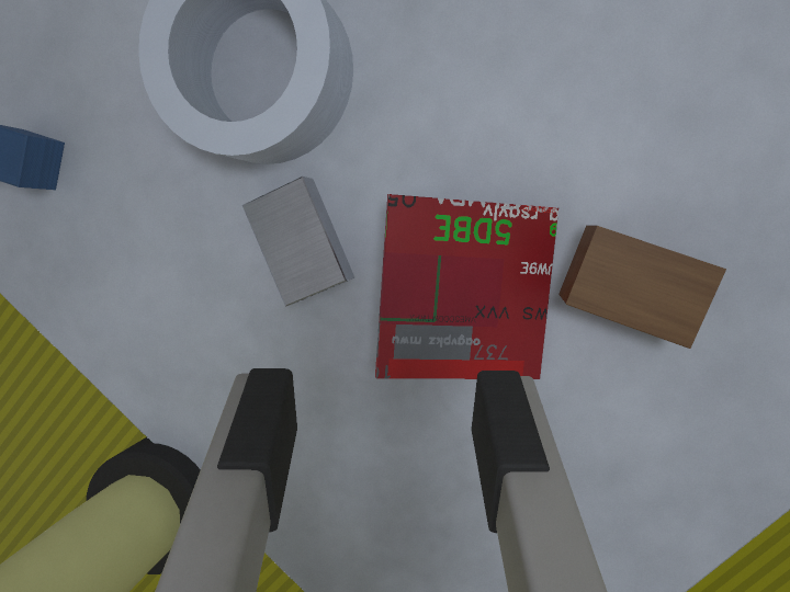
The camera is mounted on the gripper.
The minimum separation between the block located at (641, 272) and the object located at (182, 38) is 16.2cm.
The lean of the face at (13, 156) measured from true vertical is 90°.
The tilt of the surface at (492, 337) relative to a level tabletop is 24°.
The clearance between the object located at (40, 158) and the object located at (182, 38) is 9.7cm.
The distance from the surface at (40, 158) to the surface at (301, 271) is 19.3cm.
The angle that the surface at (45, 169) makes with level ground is 90°.
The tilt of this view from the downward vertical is 13°.
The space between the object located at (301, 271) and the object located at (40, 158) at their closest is 14.4cm.
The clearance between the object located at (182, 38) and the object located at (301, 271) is 1.6cm.
